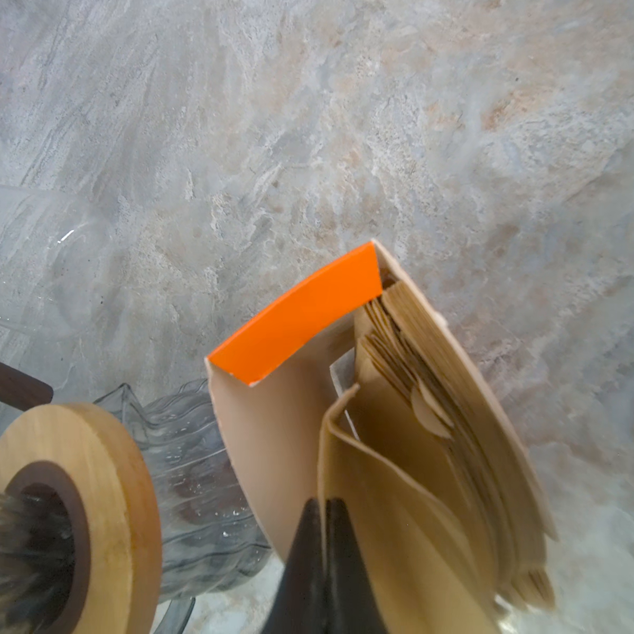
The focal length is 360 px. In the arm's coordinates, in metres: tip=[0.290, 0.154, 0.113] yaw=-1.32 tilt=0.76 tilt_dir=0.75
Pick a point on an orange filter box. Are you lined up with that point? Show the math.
Orange filter box: at (299, 324)
Going straight down, the gripper lands at: (401, 454)
Offset right in the image: about -0.001 m
Offset up in the image: about 0.048 m
Image right, in the arm's axes = (cos(yaw), sin(yaw)) = (cos(-1.32), sin(-1.32)) = (0.248, -0.969)
Image up, in the arm's axes = (-sin(yaw), cos(yaw)) = (0.969, 0.248)
Move = offset right * image right + offset up * image up = -0.001 * (0.248, -0.969) + 0.048 * (0.969, 0.248) = (0.046, 0.013) m
New position = tip + move = (0.290, 0.154) + (0.046, 0.013) = (0.336, 0.167) m
Distance to move = sqrt(0.046^2 + 0.013^2) = 0.048 m
Lined up (within 0.02 m)? 0.048 >= 0.02, so no
